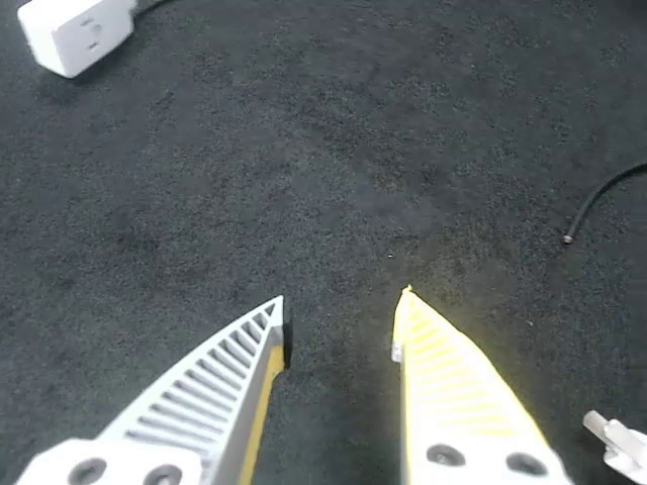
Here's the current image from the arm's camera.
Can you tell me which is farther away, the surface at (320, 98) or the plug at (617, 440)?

surface at (320, 98)

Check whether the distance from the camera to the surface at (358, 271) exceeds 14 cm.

Yep.

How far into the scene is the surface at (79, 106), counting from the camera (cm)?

21.5

